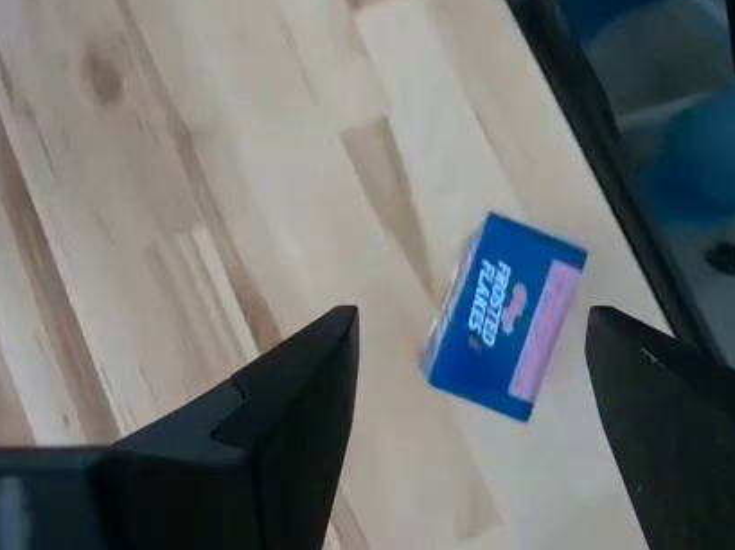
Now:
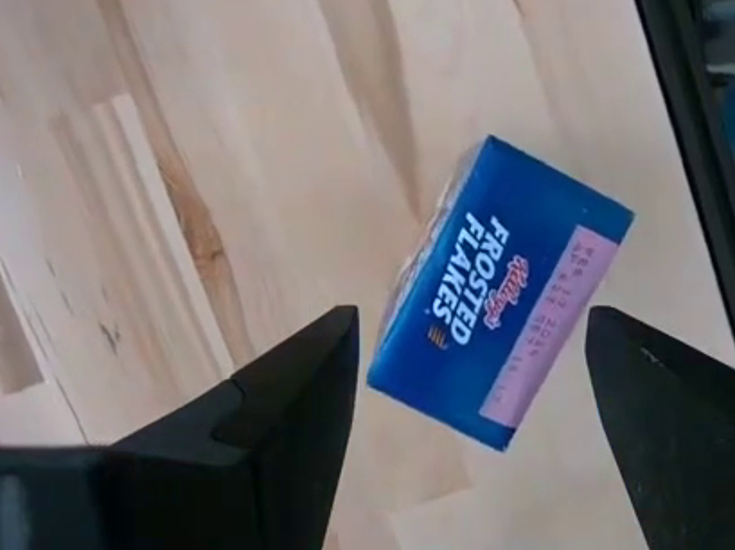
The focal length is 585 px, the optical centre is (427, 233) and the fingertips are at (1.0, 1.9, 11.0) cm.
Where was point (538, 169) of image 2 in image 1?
[523, 229]
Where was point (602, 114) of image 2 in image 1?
[559, 206]
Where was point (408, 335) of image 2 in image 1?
[455, 344]
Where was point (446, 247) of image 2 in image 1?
[472, 284]
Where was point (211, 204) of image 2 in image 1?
[271, 305]
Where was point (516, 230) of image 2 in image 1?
[515, 267]
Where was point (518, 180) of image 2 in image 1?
[512, 236]
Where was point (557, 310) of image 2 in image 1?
[549, 317]
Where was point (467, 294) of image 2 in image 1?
[489, 312]
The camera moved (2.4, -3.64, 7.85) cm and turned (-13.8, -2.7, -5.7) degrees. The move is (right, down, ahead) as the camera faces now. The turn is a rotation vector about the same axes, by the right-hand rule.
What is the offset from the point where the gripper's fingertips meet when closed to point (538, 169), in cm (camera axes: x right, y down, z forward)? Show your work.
Same point in image 1: (523, 229)
Lens distortion: small
Corrected for the turn = (523, 229) rotated by (13.8, 2.7, 5.7) degrees = (562, 96)
Disparity in y = 96 - 169 = -73 px
Pixels from centre = 96 - 233 = -137 px
Depth = (focal length · move down - pixels from centre · move ahead) / disparity = (585 · (-3.64) - (-137) · 7.85) / (-73) = (-2129.4 - (-1075.45)) / (-73) = -1053.95 / (-73) = 14.4 cm
Right of the camera = (x - centre x) · depth / focal length = (538 - 427) · 14.4 / 585 = 2.7 cm
Down from the camera = (y - centre y) · depth / focal length = (169 - 233) · 14.4 / 585 = -1.6 cm
Offset = (right, down, depth) - fingertips = (2.7, -1.6, 14.4) - (1.0, 1.9, 11.0) = (1.7, -3.5, 3.4) cm
Between the fingers? no
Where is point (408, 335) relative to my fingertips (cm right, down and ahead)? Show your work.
Same point in image 1: (455, 344)
Lens distortion: small
Corrected for the turn = (455, 344) rotated by (13.8, 2.7, 5.7) degrees = (478, 206)
Disparity in y = 206 - 335 = -129 px
Pixels from centre = 206 - 233 = -27 px
Depth = (focal length · move down - pixels from centre · move ahead) / disparity = (585 · (-3.64) - (-27) · 7.85) / (-129) = (-2129.4 - (-211.95)) / (-129) = -1917.45 / (-129) = 14.9 cm
Right of the camera = (x - centre x) · depth / focal length = (408 - 427) · 14.9 / 585 = -0.5 cm
Down from the camera = (y - centre y) · depth / focal length = (335 - 233) · 14.9 / 585 = 2.6 cm
Offset = (right, down, depth) - fingertips = (-0.5, 2.6, 14.9) - (1.0, 1.9, 11.0) = (-1.5, 0.7, 3.9) cm
Between the fingers? no
